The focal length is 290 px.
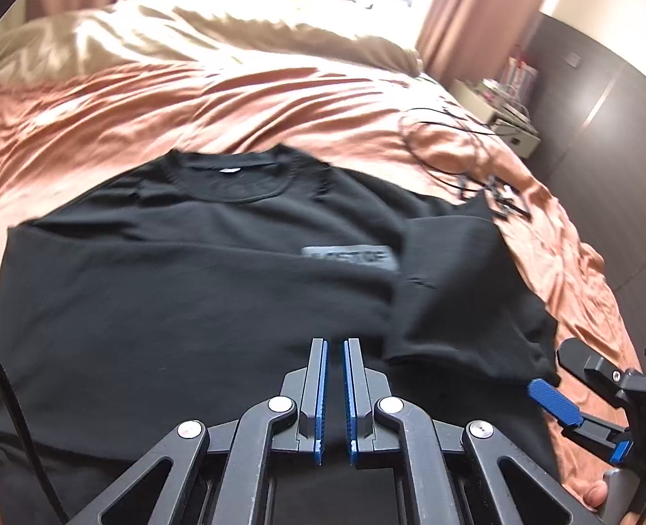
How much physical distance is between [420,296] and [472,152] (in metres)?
0.436

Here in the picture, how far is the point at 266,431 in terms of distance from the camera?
6.4cm

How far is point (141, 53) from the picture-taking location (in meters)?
0.458

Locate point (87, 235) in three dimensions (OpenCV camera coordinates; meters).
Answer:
(-0.264, -0.033, 0.250)

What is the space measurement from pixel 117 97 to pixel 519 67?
1730 millimetres

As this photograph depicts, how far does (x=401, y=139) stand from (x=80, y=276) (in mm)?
521

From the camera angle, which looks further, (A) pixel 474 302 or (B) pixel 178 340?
(A) pixel 474 302

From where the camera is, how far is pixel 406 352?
21.1cm

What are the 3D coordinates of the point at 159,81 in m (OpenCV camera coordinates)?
(-0.321, -0.354, 0.424)

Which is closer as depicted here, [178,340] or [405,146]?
[178,340]

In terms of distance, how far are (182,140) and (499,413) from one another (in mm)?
523

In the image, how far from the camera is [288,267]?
0.278 metres

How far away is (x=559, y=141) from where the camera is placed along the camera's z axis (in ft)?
3.549

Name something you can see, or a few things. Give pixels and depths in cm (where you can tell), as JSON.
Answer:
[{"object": "black shirt", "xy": [197, 303], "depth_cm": 23.6}, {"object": "bed", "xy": [94, 122]}, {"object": "pale pillows", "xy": [216, 36], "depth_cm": 59.0}, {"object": "black cable", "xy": [445, 146]}]

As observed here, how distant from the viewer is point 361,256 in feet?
1.050

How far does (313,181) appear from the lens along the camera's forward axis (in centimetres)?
37.3

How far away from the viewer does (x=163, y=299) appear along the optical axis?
0.229 meters

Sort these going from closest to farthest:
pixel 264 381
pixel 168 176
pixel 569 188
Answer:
1. pixel 264 381
2. pixel 168 176
3. pixel 569 188
